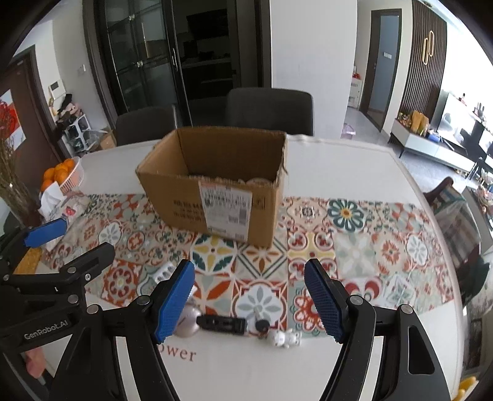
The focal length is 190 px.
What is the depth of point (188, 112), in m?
1.475
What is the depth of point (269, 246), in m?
0.340
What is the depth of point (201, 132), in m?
0.353
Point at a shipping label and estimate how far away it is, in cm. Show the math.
Pixel: (226, 207)
Edge pixels: (202, 209), (250, 216)
Size in the image = sqrt((250 - 202)**2 + (216 - 209)**2) = 49 px
Physical size ~ 7.7 cm
Distance from the camera = focal length * physical size / size in the image = 190 * 7.7 / 49 = 29.9 cm
